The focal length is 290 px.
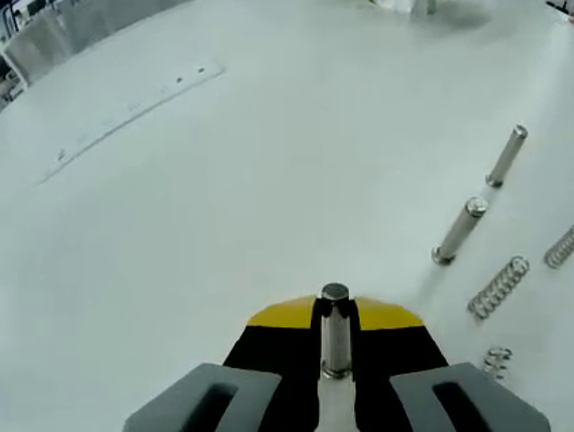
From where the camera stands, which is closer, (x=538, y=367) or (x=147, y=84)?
(x=538, y=367)

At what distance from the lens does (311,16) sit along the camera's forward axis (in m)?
0.453

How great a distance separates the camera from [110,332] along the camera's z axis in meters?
0.170

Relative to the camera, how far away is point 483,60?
31.4cm

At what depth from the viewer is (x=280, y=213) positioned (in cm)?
20.9

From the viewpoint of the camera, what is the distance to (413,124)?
24.5 cm

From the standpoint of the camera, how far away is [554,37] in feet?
1.316

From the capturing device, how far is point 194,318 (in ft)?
0.567

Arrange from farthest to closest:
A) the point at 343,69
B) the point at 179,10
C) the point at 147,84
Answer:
the point at 179,10
the point at 147,84
the point at 343,69

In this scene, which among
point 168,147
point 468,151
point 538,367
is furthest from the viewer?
point 168,147

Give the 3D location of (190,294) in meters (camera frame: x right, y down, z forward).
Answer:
(-0.066, 0.054, 0.183)

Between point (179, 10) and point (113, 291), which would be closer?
point (113, 291)

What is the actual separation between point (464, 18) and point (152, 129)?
65.6cm

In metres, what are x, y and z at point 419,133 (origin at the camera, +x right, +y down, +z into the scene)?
(0.122, -0.074, 0.237)

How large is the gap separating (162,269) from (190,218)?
0.155ft

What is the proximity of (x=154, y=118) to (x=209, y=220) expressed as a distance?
7.12 inches

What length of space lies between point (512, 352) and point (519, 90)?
1.120ft

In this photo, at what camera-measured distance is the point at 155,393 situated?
0.146 meters

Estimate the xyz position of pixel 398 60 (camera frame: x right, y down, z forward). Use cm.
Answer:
(14.5, -20.5, 32.0)

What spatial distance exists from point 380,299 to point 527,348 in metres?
0.109

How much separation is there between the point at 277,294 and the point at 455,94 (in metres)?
0.287

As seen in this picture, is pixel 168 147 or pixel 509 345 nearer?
pixel 509 345

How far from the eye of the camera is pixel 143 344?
16.5cm
